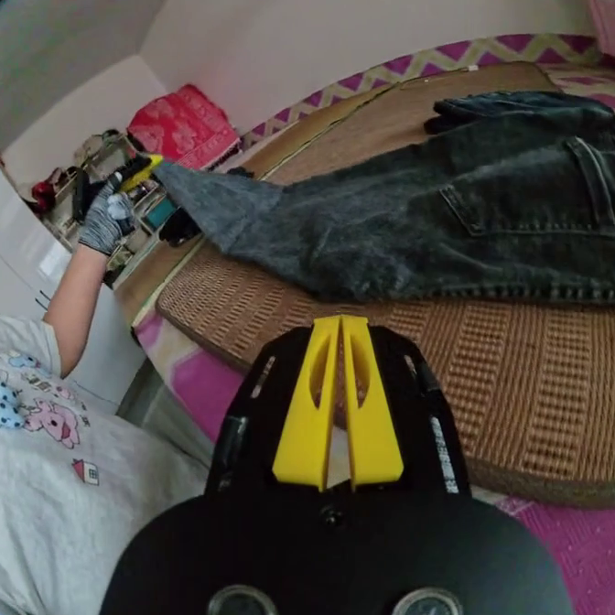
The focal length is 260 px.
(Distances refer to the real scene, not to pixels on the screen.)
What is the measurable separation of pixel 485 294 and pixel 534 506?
0.21 m

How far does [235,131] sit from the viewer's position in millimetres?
2997

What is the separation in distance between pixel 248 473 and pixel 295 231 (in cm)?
47.9

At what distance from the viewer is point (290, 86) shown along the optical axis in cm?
212.0

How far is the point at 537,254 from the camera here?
207mm

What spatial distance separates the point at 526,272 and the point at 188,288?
2.204 feet

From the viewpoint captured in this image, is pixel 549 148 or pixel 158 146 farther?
pixel 158 146

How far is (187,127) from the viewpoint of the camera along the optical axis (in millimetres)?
2628

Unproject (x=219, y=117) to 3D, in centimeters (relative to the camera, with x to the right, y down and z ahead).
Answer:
(-122.0, -244.6, 280.5)

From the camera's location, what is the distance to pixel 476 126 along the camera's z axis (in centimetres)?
31.3

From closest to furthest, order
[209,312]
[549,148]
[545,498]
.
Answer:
1. [545,498]
2. [549,148]
3. [209,312]

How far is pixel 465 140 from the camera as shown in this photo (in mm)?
338

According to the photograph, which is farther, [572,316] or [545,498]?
[572,316]

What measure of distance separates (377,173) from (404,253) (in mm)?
274

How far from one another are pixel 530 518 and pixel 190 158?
3656 millimetres

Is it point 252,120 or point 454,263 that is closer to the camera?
point 454,263

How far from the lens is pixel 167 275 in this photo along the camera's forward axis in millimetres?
898

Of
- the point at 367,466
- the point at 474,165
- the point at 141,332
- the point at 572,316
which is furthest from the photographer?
the point at 141,332

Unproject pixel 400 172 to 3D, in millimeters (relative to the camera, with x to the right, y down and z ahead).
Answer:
(169, -259, 436)

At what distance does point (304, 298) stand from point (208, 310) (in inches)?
8.85

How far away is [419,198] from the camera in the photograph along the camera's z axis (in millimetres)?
353

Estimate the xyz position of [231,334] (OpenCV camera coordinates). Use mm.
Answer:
(-118, 40, 393)

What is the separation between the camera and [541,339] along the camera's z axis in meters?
0.18
